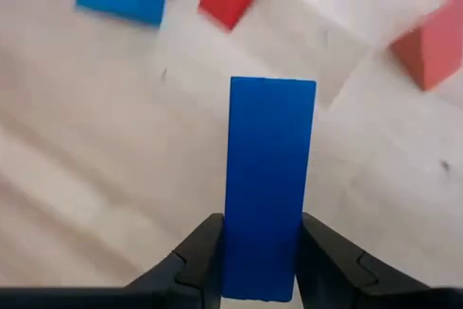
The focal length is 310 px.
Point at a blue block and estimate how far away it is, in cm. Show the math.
Pixel: (270, 102)
Endpoints: (261, 300), (273, 79)
Apparent size = sqrt((273 - 261)**2 + (300 - 79)**2) = 221 px
True size ~ 7.0 cm
Depth = focal length * true size / apparent size = 310 * 7.0 / 221 = 9.8 cm
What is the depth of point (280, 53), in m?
0.21
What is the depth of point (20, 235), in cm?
25.9
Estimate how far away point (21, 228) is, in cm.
25.8
